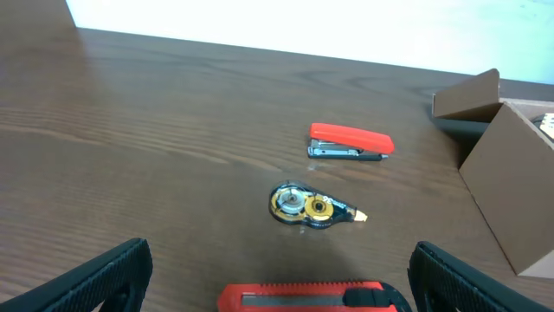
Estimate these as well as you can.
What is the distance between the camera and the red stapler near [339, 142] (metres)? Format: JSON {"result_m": 0.334}
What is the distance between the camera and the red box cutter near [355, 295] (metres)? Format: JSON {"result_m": 0.215}
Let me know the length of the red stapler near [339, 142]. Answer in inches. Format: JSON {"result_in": 3.8}
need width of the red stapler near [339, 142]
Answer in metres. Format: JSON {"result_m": 0.038}
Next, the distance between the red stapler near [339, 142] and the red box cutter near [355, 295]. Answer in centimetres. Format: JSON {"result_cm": 17.3}
